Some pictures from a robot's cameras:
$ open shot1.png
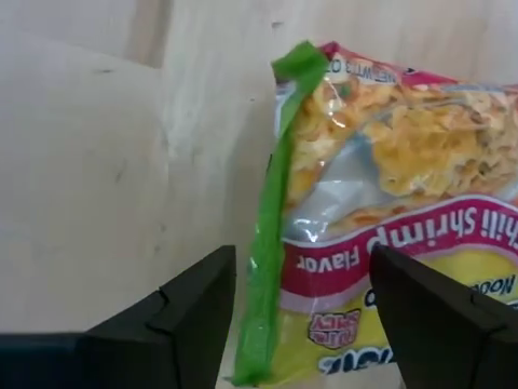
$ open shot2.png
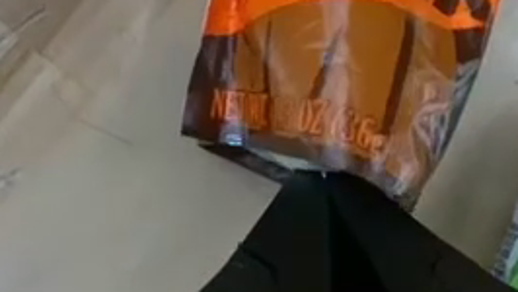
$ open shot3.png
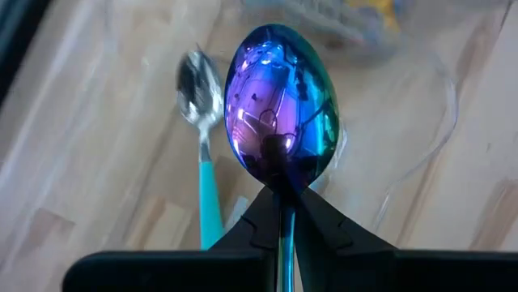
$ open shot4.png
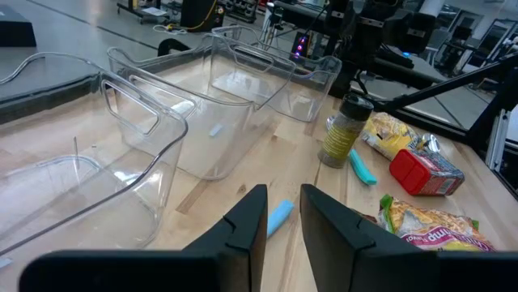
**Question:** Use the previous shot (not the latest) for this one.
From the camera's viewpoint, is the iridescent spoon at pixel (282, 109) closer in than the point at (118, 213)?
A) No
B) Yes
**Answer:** B

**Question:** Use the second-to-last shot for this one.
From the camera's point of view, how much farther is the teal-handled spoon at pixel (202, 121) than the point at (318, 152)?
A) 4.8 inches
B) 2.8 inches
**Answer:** A

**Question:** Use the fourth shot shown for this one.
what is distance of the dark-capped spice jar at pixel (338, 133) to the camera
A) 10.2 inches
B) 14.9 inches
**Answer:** B

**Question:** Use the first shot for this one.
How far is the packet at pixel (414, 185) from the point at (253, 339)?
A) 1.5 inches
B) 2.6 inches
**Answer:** B

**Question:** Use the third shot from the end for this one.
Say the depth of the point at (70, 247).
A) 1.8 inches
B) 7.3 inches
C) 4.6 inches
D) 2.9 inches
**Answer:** C

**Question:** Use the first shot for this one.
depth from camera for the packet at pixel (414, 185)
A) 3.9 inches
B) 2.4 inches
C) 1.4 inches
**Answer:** A

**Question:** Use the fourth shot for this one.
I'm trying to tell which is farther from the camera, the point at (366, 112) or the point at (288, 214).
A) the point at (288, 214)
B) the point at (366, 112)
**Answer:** B

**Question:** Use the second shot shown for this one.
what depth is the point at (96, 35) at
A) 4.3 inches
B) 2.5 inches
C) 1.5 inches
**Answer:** A

